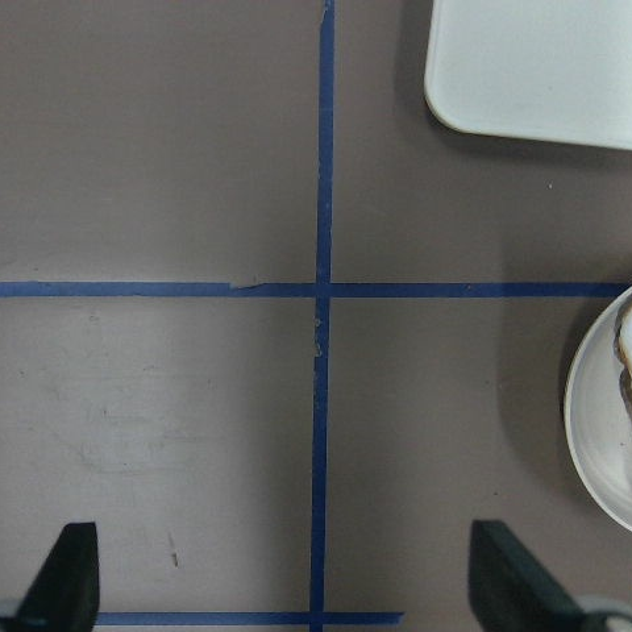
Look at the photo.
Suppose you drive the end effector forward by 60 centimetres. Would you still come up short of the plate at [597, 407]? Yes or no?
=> no
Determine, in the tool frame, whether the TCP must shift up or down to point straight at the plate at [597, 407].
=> down
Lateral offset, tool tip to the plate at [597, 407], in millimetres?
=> 239 right
